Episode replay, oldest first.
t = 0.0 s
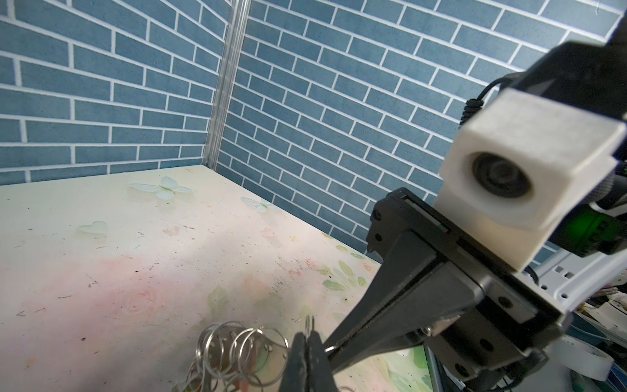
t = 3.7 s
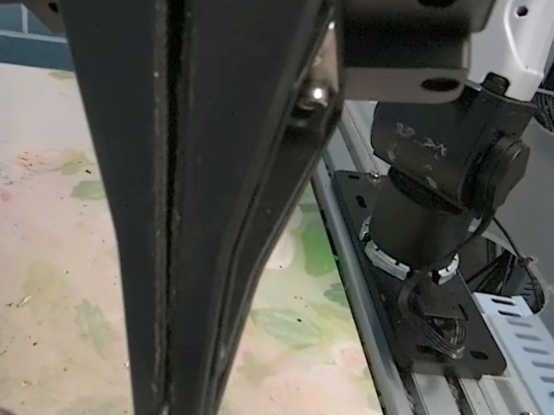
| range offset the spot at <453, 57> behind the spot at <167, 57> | 2.9 centimeters |
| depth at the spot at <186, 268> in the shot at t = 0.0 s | 34.0 centimeters |
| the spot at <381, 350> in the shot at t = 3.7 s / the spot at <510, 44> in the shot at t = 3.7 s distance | 19.1 centimeters |
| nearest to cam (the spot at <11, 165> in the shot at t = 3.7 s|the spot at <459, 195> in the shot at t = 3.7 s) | The spot at <459, 195> in the shot at t = 3.7 s |
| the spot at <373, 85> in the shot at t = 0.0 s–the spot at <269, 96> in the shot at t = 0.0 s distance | 29.7 centimeters |
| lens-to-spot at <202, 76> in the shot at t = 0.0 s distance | 60.8 centimeters |
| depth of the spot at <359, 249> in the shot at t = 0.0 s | 68.7 centimeters |
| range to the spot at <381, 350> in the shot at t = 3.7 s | 40.4 centimeters |
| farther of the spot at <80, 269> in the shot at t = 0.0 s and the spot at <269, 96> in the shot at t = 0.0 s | The spot at <269, 96> in the shot at t = 0.0 s |
